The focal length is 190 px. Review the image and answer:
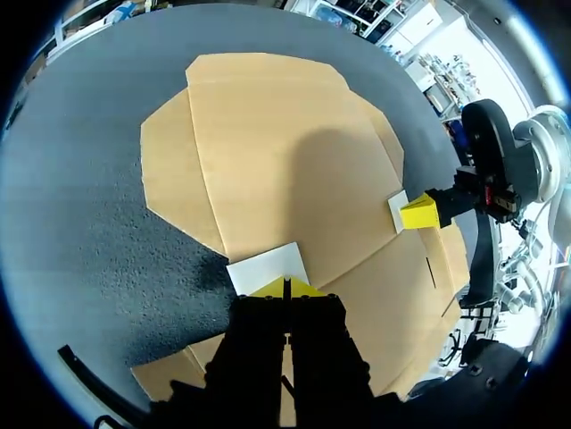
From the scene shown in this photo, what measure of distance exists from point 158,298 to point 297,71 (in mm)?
225

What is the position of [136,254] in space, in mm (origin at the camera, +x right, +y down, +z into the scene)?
(-83, 24, 77)

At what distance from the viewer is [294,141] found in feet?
0.429

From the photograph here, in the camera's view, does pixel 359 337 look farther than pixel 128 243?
Yes

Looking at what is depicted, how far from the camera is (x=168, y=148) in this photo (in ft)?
0.310

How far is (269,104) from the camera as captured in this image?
132 mm

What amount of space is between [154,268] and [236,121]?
0.107 m

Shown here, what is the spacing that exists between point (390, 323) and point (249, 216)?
15.0 cm

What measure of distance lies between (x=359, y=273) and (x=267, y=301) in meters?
0.079

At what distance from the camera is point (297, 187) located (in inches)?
4.81

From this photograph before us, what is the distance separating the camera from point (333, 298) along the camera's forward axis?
0.076 metres

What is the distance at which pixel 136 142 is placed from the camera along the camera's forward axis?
3.47 inches

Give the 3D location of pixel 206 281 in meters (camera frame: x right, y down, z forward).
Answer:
(-0.043, 0.038, 0.089)

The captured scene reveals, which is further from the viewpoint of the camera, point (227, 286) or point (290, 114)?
point (290, 114)

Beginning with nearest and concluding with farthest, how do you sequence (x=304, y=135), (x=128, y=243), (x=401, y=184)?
1. (x=128, y=243)
2. (x=304, y=135)
3. (x=401, y=184)

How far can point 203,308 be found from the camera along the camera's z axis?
0.085 m

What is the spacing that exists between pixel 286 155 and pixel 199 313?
0.370 ft

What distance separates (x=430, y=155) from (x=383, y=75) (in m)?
0.185

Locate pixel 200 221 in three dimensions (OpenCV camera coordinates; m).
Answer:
(-0.047, 0.006, 0.094)

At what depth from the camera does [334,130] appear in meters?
0.151

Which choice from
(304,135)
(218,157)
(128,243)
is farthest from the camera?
(304,135)

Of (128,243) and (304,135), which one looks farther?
(304,135)

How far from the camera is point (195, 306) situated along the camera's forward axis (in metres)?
0.083
